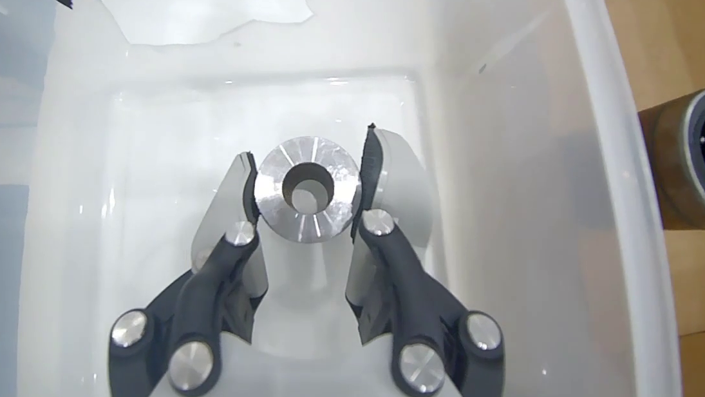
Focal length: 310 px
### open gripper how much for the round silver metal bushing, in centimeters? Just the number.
3.6

